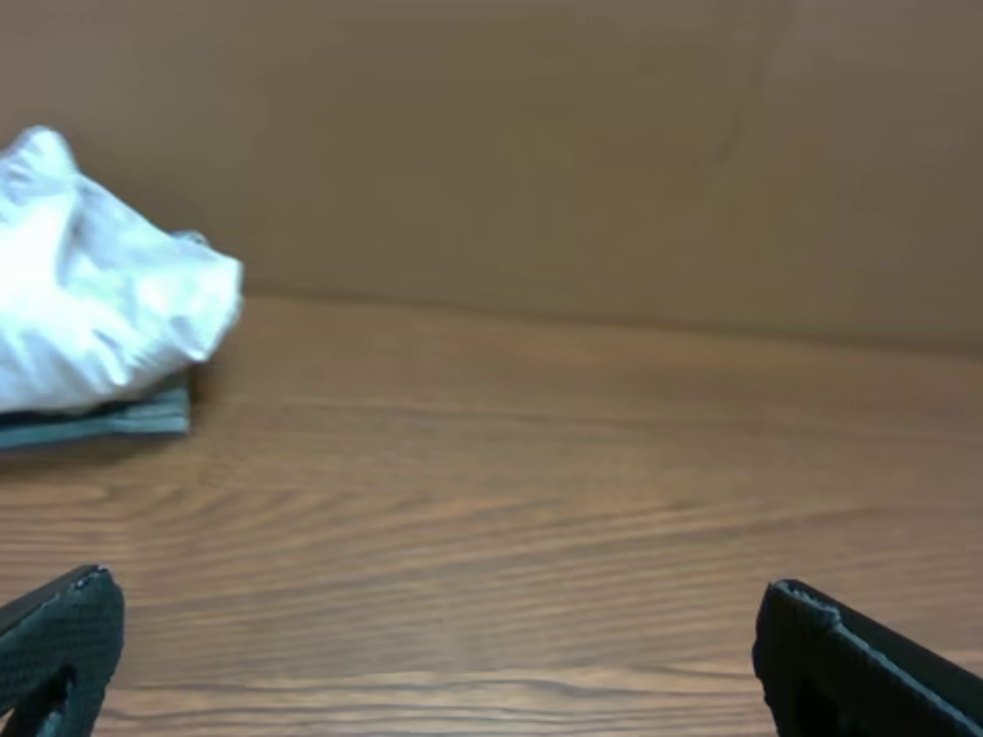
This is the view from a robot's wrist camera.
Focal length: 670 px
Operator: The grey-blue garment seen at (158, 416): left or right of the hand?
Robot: left
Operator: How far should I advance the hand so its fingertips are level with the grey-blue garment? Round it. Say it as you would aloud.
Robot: eleven inches
